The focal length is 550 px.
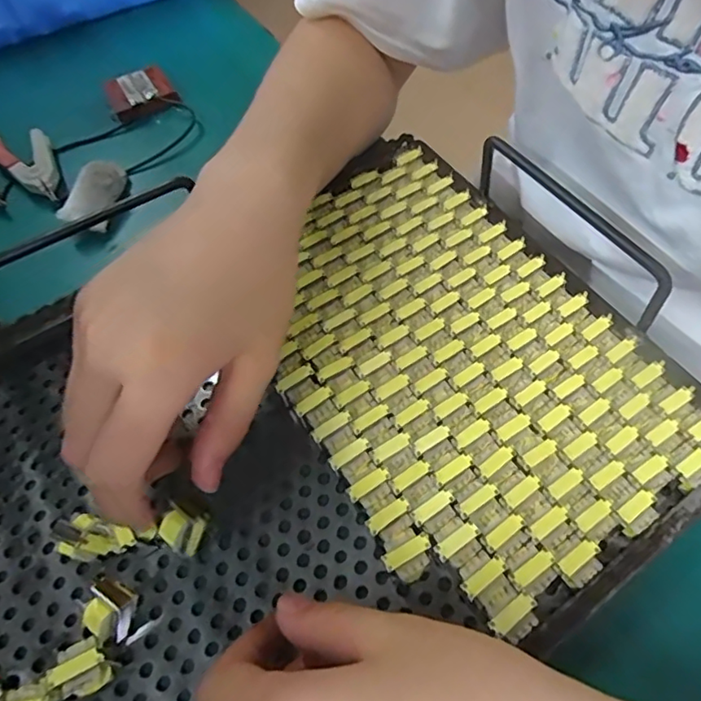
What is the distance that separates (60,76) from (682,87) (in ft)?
1.792

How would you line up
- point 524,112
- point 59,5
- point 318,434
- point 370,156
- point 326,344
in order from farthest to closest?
point 59,5, point 370,156, point 524,112, point 326,344, point 318,434

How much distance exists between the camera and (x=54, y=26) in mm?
532

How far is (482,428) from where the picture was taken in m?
0.250

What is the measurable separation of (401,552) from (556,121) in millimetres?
257

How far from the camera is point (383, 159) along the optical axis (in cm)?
36.0

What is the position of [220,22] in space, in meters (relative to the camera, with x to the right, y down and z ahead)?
(-0.138, -0.354, 0.590)

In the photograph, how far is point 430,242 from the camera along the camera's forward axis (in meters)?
0.312

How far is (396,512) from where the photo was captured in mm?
236

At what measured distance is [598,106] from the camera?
258 millimetres

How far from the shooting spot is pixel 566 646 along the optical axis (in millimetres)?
205

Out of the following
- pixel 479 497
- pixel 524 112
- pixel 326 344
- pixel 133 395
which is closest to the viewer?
pixel 133 395

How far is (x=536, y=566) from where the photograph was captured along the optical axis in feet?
0.711

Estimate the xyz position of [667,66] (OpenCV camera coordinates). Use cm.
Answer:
(13.9, -12.4, 22.0)

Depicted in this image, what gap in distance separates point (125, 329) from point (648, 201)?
256 millimetres

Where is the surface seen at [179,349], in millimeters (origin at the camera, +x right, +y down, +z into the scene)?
(-60, -1, 206)

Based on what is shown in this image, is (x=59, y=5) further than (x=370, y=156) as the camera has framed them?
Yes

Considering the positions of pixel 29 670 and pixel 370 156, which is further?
pixel 370 156

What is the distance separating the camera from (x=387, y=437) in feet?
0.840

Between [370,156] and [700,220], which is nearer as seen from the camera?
[700,220]

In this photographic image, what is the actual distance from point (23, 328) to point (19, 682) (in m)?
0.171

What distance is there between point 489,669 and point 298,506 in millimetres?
126

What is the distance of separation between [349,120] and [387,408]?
17.4 cm
